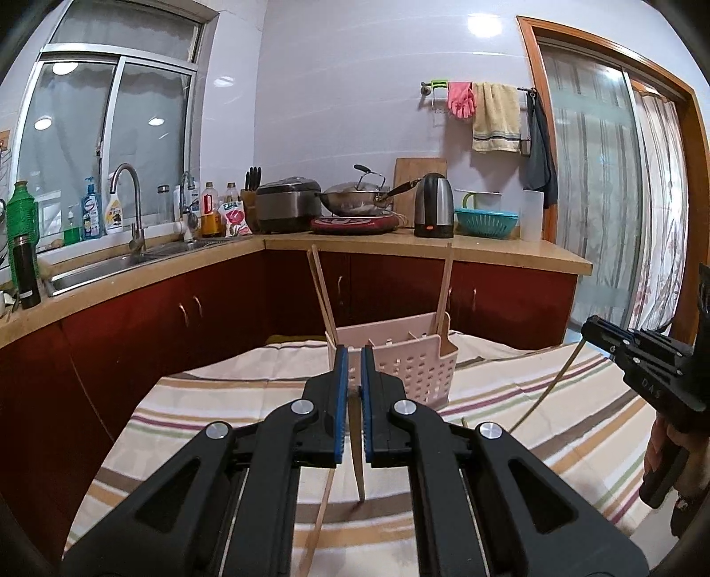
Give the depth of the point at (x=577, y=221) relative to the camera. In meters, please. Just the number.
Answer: 1.156
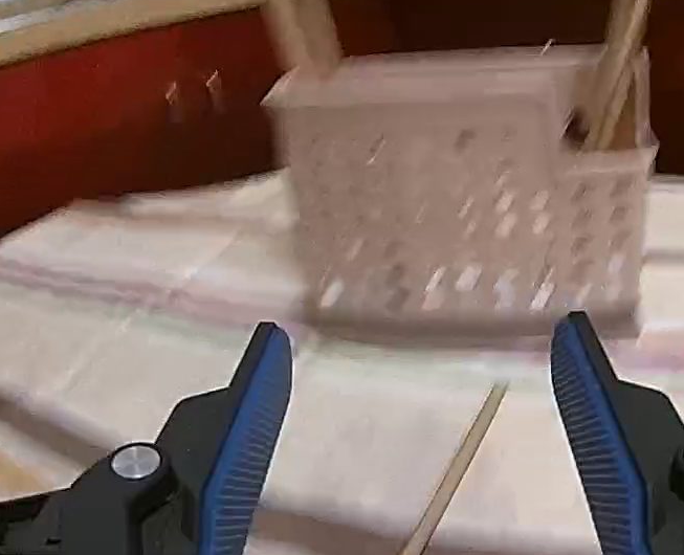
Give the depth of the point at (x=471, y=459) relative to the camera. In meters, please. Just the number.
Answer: 0.278
